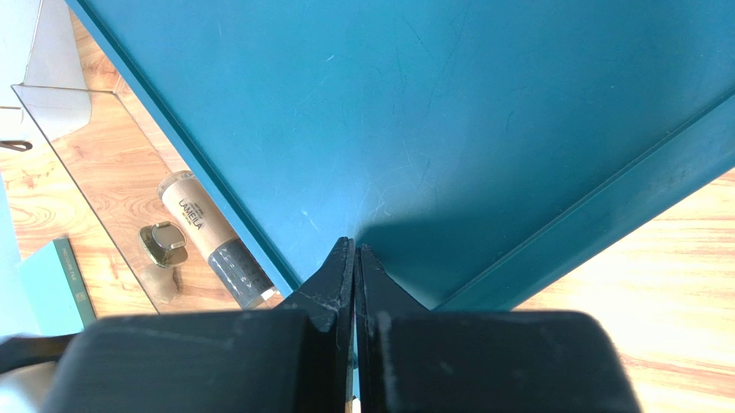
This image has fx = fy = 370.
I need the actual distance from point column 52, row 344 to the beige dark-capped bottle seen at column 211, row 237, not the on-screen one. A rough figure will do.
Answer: about 14 centimeters
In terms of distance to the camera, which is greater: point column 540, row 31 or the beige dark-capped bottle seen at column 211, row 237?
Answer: the beige dark-capped bottle seen at column 211, row 237
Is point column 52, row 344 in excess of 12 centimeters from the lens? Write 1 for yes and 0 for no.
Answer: 1
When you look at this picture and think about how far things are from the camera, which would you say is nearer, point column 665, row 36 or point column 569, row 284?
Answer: point column 665, row 36
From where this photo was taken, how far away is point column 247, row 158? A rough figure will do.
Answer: about 17 centimeters
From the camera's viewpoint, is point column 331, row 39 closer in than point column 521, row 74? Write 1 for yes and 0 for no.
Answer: 0
